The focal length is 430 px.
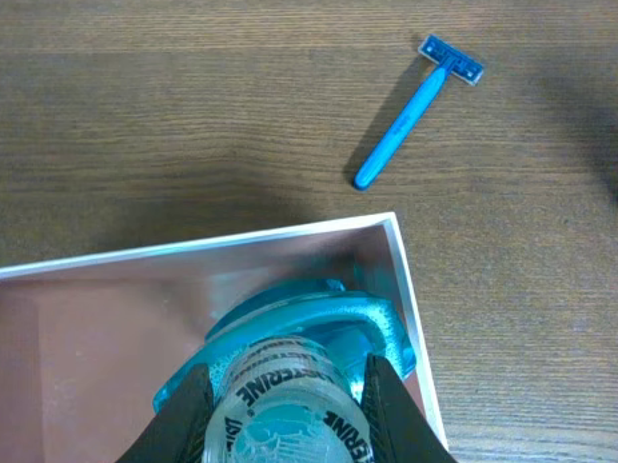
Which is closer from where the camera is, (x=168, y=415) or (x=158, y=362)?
(x=168, y=415)

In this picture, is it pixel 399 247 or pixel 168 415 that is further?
pixel 399 247

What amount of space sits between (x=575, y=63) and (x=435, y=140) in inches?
4.45

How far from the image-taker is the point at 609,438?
25.6 centimetres

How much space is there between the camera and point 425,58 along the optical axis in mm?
298

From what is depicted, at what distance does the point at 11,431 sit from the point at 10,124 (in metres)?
0.188

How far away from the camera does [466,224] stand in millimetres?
275

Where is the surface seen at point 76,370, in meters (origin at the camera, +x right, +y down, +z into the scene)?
(-0.133, 0.080, 0.235)

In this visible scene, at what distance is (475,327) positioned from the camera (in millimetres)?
262

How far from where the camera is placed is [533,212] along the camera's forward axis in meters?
0.280

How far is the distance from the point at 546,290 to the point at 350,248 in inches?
4.92

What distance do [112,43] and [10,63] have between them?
0.071m

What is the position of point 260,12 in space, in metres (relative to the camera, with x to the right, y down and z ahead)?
(-0.034, -0.151, 0.296)

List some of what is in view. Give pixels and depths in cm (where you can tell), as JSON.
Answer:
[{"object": "blue razor", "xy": [413, 110], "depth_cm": 27.3}, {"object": "teal bottle", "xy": [300, 318]}]

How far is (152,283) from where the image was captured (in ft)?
0.805

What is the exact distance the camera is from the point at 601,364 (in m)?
0.264

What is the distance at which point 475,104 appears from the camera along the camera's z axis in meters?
0.293

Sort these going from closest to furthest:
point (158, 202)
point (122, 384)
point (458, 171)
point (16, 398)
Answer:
point (16, 398) → point (122, 384) → point (158, 202) → point (458, 171)
